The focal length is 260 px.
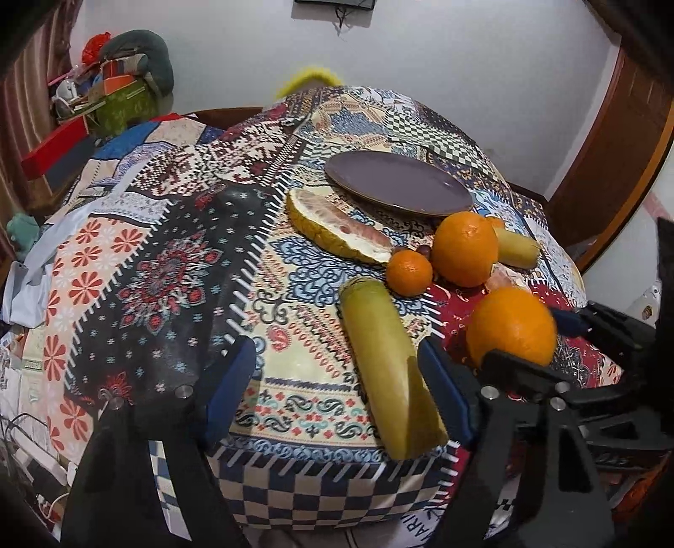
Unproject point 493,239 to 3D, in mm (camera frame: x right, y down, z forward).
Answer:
(136, -28, 196)

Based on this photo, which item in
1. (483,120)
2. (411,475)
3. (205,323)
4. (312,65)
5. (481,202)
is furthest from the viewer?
(483,120)

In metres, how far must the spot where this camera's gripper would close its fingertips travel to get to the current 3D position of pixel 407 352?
0.038

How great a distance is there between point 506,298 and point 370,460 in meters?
0.120

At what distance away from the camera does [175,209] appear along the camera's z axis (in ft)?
0.810

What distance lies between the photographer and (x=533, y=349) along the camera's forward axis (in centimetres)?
10.6

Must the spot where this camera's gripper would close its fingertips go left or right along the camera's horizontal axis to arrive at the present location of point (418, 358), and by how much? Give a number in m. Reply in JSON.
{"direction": "right", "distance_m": 0.038}

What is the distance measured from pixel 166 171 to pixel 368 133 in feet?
1.175

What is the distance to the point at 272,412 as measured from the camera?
12.6cm

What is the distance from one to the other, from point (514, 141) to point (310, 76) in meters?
1.488

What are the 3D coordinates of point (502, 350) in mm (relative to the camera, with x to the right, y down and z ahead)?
(87, 41, 113)

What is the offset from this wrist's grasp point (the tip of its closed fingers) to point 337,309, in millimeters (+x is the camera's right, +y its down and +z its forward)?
(0, -9, 46)

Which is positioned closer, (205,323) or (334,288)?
(205,323)

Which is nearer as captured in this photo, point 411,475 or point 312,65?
point 411,475

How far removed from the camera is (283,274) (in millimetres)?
188

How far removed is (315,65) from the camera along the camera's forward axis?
1076mm

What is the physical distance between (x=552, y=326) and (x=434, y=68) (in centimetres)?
159.4

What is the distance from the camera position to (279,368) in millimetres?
142

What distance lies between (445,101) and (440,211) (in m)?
1.486

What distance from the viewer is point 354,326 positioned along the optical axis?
0.486ft

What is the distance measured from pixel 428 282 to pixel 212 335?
0.157 meters

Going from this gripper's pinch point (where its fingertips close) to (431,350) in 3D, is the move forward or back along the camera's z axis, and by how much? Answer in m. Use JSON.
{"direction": "back", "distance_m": 0.029}

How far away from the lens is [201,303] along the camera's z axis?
15.6 centimetres

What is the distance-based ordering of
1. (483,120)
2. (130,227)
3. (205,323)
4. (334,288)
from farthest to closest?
(483,120)
(130,227)
(334,288)
(205,323)

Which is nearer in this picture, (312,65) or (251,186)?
(251,186)

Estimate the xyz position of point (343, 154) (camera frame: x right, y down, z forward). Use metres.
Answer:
(0.008, -0.168, 0.344)

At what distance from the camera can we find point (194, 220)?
220 mm
